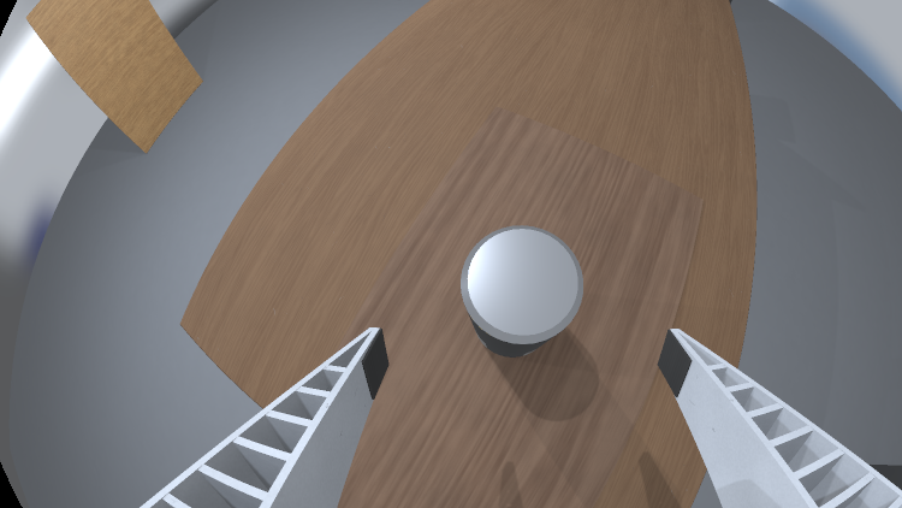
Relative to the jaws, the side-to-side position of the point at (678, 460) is 0.154 m right.
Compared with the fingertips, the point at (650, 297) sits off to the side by 0.130 m right.
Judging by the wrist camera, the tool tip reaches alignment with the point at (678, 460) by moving down.
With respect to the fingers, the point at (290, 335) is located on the left.
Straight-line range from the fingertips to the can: 0.062 m.
